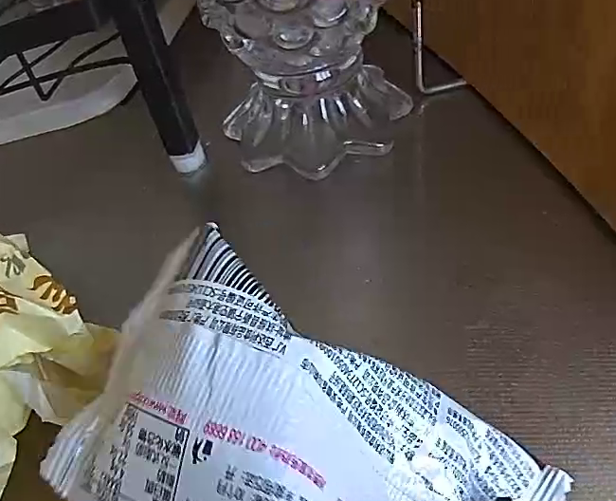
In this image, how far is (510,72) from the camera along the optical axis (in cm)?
18.6

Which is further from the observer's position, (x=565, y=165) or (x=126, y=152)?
(x=126, y=152)

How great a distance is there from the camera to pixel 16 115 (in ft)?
0.703

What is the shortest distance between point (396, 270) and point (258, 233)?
1.84 inches

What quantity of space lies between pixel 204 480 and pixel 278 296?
3.45 inches

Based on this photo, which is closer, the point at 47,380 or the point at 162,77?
the point at 47,380

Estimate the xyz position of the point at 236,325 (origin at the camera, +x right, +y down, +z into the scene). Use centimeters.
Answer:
(-1.2, 1.2, 9.6)

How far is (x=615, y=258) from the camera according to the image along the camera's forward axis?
0.158 metres

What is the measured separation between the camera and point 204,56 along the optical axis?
0.265 m

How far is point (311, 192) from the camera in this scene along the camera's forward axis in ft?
0.639

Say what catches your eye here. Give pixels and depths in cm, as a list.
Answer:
- silver snack wrapper [291,459]: 8.6 cm

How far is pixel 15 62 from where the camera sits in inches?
9.07

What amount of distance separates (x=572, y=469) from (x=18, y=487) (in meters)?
0.152

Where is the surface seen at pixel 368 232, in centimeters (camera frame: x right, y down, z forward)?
(1.8, -0.5, 17.9)

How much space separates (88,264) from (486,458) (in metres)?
0.148

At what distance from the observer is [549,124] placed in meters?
0.176

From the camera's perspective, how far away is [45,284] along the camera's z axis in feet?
0.403

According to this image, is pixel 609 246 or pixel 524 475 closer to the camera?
pixel 524 475
